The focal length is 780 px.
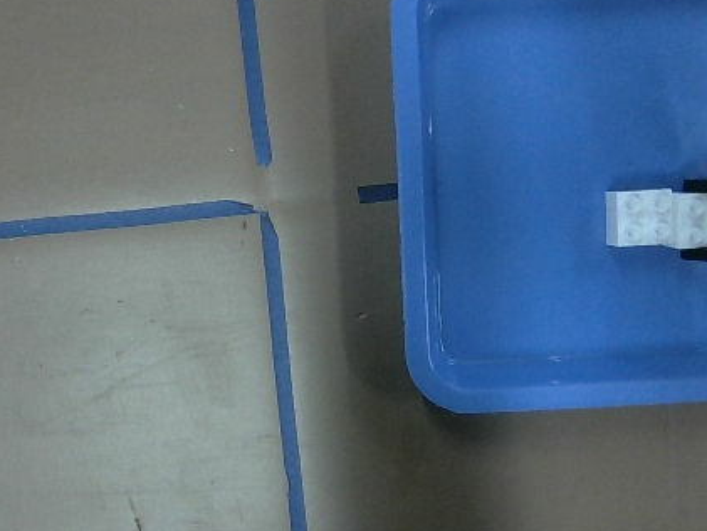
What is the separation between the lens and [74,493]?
487mm

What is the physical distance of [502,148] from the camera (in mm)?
474

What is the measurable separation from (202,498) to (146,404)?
0.230 ft

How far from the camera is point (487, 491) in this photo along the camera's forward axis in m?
0.497

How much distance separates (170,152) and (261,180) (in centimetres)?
5.8

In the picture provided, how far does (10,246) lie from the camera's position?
1.541ft

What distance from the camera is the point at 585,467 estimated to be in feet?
1.632

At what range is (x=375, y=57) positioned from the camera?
1.531ft

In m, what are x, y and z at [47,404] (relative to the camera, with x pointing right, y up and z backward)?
(-0.193, -0.087, -0.480)

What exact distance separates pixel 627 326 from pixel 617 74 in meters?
0.153

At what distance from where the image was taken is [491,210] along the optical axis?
477 millimetres

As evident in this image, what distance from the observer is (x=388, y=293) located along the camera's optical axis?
0.481 metres

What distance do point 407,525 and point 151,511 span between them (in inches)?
6.43

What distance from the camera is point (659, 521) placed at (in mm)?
503

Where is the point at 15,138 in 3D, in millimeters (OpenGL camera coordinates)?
(-205, 77, -463)

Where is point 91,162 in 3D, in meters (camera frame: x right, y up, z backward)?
(-0.160, 0.063, -0.467)

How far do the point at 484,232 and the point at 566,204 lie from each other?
52 mm

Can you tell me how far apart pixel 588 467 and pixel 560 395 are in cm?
6.9
